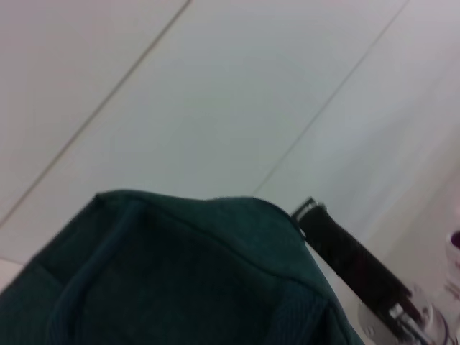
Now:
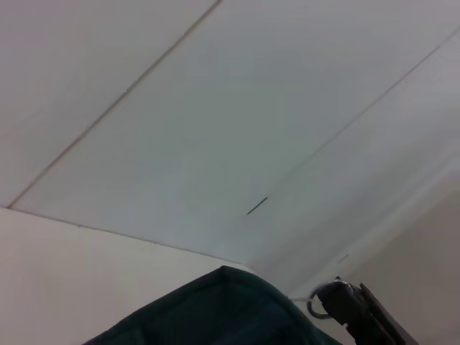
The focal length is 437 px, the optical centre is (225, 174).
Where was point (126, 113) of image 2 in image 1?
[78, 157]
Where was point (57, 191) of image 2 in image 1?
[24, 234]
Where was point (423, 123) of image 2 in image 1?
[346, 159]
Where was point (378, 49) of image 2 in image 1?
[283, 93]
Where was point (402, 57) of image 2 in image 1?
[305, 99]
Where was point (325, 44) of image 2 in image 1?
[237, 91]
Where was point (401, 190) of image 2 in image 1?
[349, 228]
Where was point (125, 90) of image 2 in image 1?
[75, 136]
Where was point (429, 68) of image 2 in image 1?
[333, 108]
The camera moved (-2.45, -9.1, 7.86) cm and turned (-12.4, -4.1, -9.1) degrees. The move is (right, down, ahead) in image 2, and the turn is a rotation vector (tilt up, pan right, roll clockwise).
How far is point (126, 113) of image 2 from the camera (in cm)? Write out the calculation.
In image 1: (78, 157)
Lens distortion: small
Without the rotation = (78, 157) rotated by (12.4, 4.1, 9.1) degrees = (119, 40)
Shift in y = 40 - 113 = -73 px
Pixels from centre = 40 - 174 = -134 px
Depth = (focal length × move down - pixels from centre × move ahead) / shift = (437 × (-9.1) - (-134) × 7.86) / (-73) = (-3976.7 - (-1053.24)) / (-73) = -2923.46 / (-73) = 40.0 cm
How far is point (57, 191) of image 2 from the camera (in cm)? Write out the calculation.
In image 1: (24, 234)
Lens distortion: small
Without the rotation = (24, 234) rotated by (12.4, 4.1, 9.1) degrees = (61, 110)
Shift in y = 110 - 191 = -81 px
Pixels from centre = 110 - 174 = -64 px
Depth = (focal length × move down - pixels from centre × move ahead) / shift = (437 × (-9.1) - (-64) × 7.86) / (-81) = (-3976.7 - (-503.04)) / (-81) = -3473.66 / (-81) = 42.9 cm
